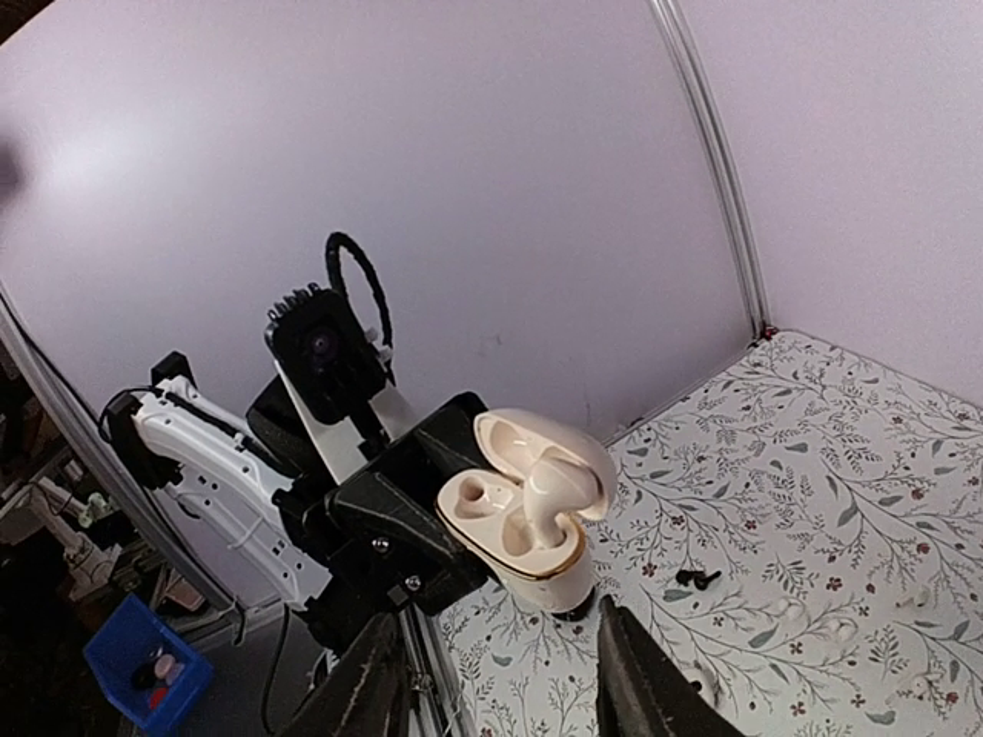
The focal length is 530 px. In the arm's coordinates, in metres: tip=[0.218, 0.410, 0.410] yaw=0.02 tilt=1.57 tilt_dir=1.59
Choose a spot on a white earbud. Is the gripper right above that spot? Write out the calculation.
White earbud: at (561, 487)
Spot straight below the gripper: below the image
Offset right in the image ≈ 0.017 m
Offset up in the image ≈ 0.039 m
Image right, in the arm's axes = (cos(yaw), sin(yaw)) = (cos(0.02), sin(0.02)) = (1.000, 0.020)
Image up, in the arm's axes = (-sin(yaw), cos(yaw)) = (-0.020, 1.000)
Move = offset right × image right + offset up × image up = 0.017 × (1.000, 0.020) + 0.039 × (-0.020, 1.000) = (0.016, 0.039) m
Target = tip + move = (0.218, 0.410) + (0.016, 0.039) = (0.234, 0.449) m
Distance to move = √(0.016² + 0.039²) = 0.042 m
Lined up (within 0.02 m)? 0.042 ≥ 0.02, so no
